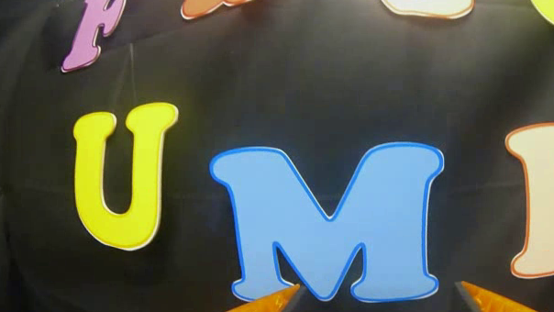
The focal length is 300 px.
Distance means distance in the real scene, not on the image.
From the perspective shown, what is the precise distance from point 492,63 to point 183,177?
21.62 inches

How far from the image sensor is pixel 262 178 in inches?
16.91

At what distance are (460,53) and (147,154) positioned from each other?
560 millimetres

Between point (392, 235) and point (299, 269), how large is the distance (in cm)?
15.2

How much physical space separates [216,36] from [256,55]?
0.105m

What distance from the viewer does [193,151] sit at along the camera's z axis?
0.472 meters

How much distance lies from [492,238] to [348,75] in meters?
0.364

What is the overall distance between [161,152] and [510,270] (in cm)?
61.7

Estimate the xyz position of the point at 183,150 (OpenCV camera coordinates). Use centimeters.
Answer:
(-16.0, -1.2, 47.7)

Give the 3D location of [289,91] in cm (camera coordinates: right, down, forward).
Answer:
(1.5, -11.1, 44.1)

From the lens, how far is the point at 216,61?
0.484 meters

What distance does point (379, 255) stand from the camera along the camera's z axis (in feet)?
1.259

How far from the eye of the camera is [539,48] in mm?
328

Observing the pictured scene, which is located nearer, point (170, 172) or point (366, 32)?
point (366, 32)

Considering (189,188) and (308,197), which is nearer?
(308,197)

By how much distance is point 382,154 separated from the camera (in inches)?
15.39

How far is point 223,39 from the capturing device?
0.489 meters

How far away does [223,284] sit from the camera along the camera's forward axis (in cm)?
44.7

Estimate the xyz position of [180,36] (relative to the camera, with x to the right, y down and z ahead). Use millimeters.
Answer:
(-213, -256, 516)

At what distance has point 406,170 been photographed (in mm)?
380
